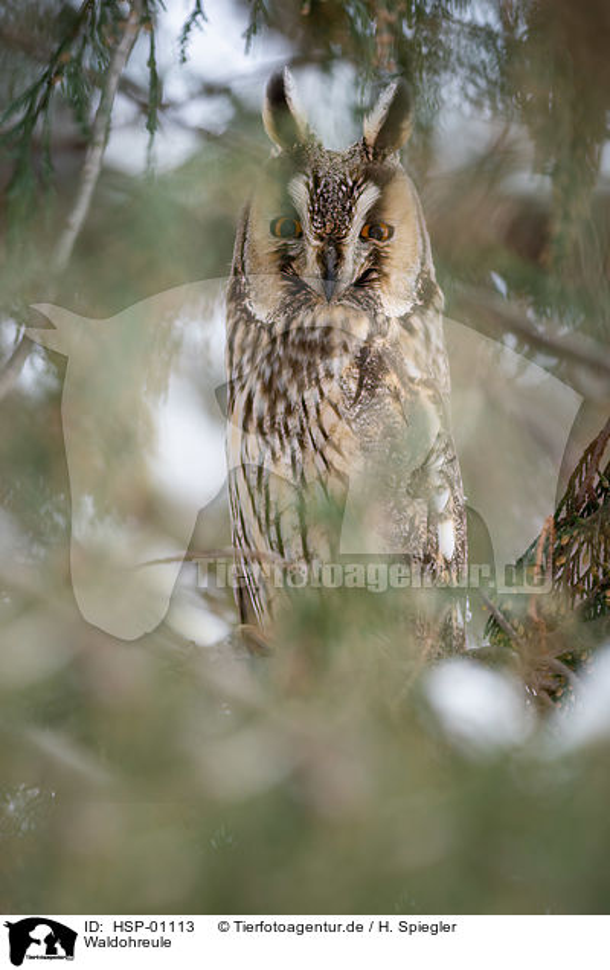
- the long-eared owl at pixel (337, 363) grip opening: 10cm
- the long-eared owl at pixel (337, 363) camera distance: 56cm
